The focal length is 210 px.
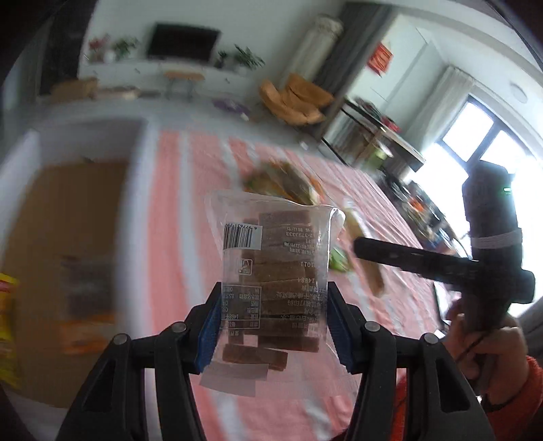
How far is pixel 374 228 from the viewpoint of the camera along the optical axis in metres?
0.57

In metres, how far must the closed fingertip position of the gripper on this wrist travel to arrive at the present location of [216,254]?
0.20

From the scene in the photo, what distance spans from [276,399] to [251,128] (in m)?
2.21

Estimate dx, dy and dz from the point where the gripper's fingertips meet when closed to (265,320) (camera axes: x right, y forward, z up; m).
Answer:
(-0.004, -0.023, -0.014)

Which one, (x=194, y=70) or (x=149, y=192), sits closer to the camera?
(x=149, y=192)

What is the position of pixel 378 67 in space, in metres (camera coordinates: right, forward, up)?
(1.284, 1.702, 2.007)

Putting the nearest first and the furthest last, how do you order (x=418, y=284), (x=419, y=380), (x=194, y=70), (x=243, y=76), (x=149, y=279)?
1. (x=419, y=380)
2. (x=149, y=279)
3. (x=418, y=284)
4. (x=194, y=70)
5. (x=243, y=76)

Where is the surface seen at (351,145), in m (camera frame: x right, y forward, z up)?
(0.904, 2.178, 1.004)

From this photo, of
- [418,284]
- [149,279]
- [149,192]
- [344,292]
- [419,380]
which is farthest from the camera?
[418,284]

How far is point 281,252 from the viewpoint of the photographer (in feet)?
0.40

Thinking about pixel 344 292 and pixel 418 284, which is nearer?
pixel 344 292

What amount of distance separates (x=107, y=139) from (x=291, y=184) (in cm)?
44.3

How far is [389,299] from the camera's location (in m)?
0.40

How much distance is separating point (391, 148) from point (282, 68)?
7.089 feet

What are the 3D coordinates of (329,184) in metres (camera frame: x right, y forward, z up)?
(0.171, 0.621, 0.145)

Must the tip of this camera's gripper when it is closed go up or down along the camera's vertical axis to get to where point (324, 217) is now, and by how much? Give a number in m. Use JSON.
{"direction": "up", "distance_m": 0.044}

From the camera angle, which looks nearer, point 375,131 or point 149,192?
point 149,192

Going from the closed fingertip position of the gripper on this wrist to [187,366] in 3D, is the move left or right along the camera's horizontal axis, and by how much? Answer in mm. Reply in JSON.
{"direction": "left", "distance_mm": 31}

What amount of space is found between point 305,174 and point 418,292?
48.9 cm

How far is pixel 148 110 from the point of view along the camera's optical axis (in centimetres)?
150.5

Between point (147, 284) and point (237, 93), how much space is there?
286.8 cm

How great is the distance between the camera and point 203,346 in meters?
0.07

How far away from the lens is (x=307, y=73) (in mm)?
2138

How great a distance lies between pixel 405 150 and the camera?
2.66 m

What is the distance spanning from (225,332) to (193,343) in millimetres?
38

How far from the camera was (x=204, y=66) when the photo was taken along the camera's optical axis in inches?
74.82

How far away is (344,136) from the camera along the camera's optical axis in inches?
87.74
